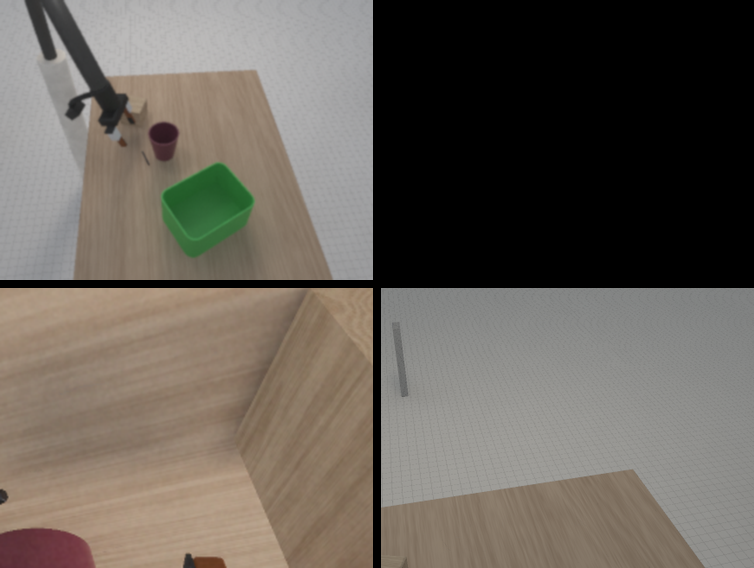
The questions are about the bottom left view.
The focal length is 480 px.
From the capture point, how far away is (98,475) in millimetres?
173

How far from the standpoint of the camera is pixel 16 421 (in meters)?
0.14

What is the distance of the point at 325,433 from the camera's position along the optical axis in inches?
5.01

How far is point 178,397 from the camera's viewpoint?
0.15 m
